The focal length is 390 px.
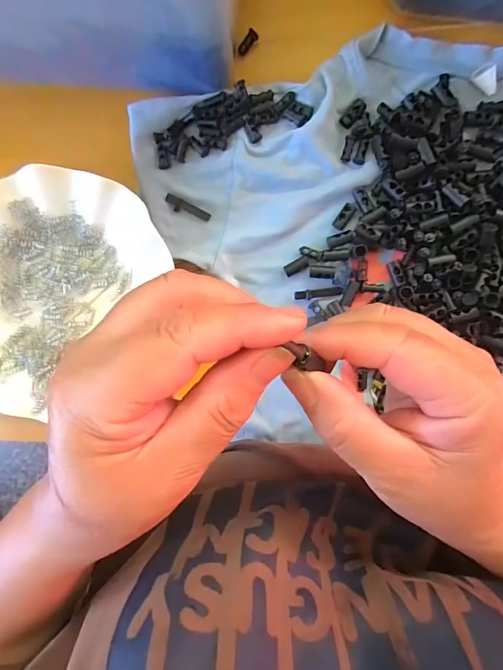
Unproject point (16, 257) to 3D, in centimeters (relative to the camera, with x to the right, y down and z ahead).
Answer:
(-18.1, -6.0, 29.9)

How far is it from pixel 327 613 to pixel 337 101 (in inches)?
12.10

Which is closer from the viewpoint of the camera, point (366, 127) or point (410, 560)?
point (410, 560)

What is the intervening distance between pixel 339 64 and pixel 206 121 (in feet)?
0.322

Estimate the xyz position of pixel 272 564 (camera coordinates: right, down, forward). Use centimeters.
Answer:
(1.0, 11.0, 18.6)

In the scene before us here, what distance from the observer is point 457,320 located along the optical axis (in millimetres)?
260

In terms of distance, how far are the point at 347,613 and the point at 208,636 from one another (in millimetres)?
68

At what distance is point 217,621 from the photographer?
0.163 metres

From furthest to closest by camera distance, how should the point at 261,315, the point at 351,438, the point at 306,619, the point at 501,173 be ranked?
the point at 501,173, the point at 306,619, the point at 351,438, the point at 261,315

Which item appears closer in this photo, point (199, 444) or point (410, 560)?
point (199, 444)

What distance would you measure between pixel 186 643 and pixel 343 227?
251mm

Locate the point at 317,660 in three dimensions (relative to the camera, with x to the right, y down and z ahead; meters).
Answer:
(0.028, 0.138, 0.165)

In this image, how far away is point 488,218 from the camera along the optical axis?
0.851ft

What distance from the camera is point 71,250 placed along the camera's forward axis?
29.6 cm

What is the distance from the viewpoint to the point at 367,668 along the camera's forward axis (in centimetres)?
16.4

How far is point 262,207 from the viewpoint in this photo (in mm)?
283

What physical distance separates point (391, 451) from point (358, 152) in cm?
21.3

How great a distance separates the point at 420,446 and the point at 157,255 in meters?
0.211

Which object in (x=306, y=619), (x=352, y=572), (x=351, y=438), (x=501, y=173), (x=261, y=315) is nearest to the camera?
(x=261, y=315)

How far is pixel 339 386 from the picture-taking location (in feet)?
0.483

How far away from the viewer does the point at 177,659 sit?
151 mm

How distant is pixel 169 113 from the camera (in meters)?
0.280

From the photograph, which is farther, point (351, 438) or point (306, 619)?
point (306, 619)
